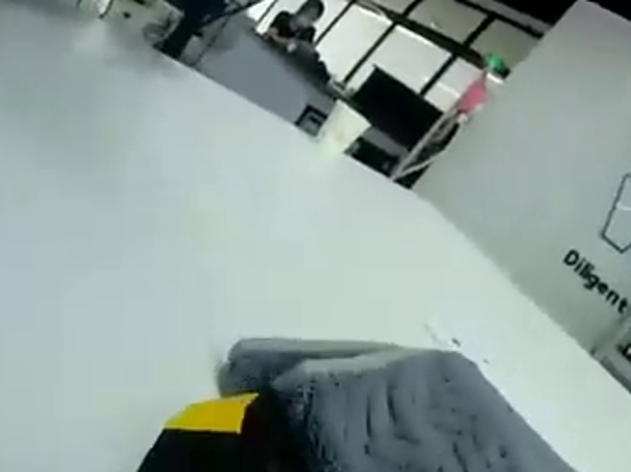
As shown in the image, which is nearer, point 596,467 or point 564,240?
point 596,467

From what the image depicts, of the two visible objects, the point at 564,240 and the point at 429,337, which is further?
the point at 564,240

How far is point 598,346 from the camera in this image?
1.880 meters

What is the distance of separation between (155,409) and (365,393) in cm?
7.9

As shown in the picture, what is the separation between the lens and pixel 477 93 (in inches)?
91.93

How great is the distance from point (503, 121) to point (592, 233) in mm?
996

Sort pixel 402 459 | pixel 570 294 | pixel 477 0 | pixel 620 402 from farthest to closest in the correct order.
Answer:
pixel 477 0, pixel 570 294, pixel 620 402, pixel 402 459

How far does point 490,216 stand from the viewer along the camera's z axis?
2.455m

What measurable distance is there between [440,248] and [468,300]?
18.6 cm

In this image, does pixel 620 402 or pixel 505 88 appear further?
pixel 505 88

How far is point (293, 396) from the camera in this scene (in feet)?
0.405

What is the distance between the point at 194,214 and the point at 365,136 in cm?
235.6

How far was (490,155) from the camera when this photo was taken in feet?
8.086

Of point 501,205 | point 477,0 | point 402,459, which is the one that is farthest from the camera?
point 477,0

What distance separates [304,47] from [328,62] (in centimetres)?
221.1

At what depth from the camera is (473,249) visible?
2.832 feet

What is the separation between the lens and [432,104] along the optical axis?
337.0 centimetres

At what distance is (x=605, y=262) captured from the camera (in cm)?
193.8

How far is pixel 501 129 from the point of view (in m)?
2.423

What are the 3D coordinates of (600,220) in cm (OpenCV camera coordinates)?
(175.8, -9.7, 199.4)

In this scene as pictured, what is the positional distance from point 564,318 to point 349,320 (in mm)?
2415

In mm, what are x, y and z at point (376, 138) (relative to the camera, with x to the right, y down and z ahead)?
(387, -641, 2514)

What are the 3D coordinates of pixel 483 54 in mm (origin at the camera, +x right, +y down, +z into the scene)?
(1520, -1789, 3277)
